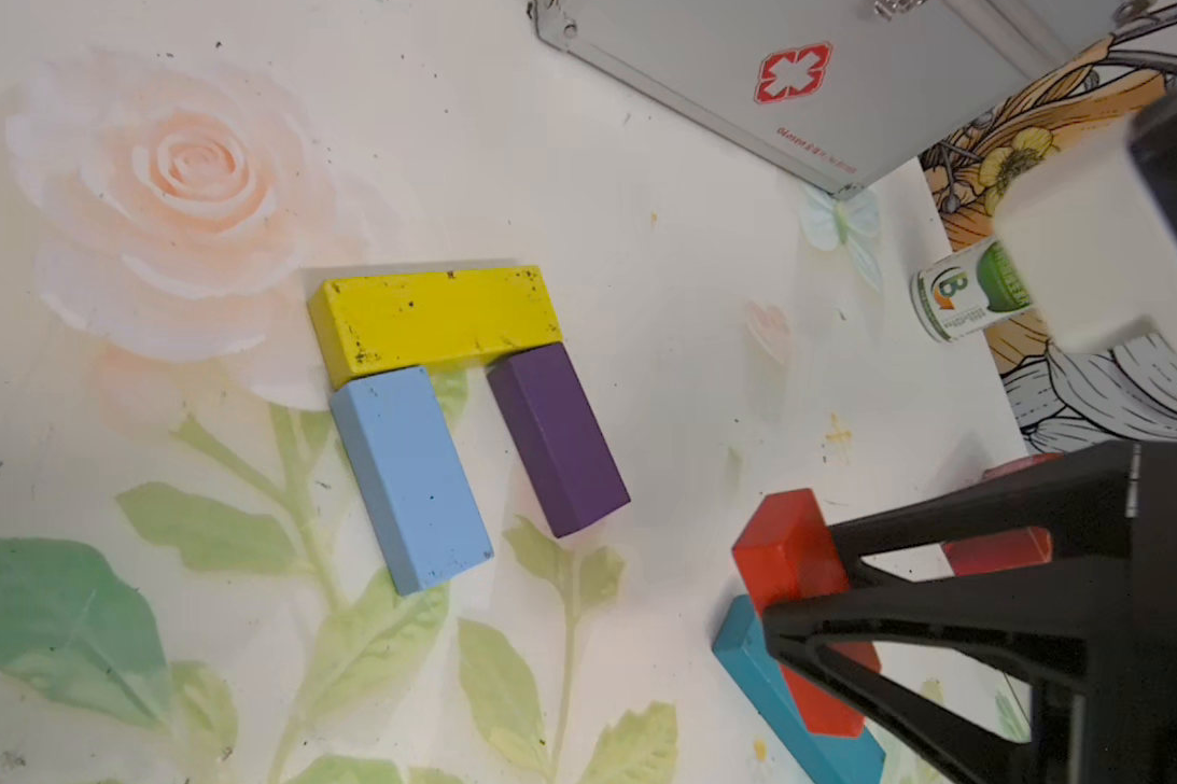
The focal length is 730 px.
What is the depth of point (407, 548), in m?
0.209
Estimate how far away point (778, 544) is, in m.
0.204
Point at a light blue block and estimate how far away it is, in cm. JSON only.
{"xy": [387, 414], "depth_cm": 21.7}
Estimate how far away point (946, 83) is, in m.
0.380
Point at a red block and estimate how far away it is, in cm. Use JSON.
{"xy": [788, 567], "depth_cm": 20.4}
